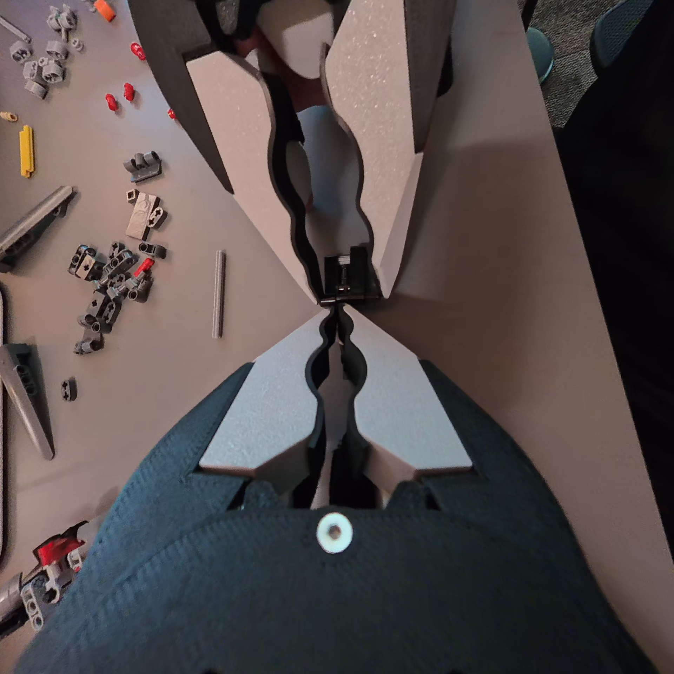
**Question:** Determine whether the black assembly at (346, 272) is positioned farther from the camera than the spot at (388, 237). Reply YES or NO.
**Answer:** YES

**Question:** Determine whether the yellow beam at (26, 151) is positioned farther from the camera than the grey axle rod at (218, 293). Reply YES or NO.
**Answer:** YES

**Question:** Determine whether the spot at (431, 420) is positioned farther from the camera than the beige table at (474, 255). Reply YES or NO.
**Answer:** NO

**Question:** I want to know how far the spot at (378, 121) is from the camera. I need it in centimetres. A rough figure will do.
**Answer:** 9 centimetres

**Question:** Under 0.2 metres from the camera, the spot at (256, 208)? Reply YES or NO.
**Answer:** YES

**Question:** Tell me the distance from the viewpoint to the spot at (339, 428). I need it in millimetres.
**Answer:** 156 millimetres

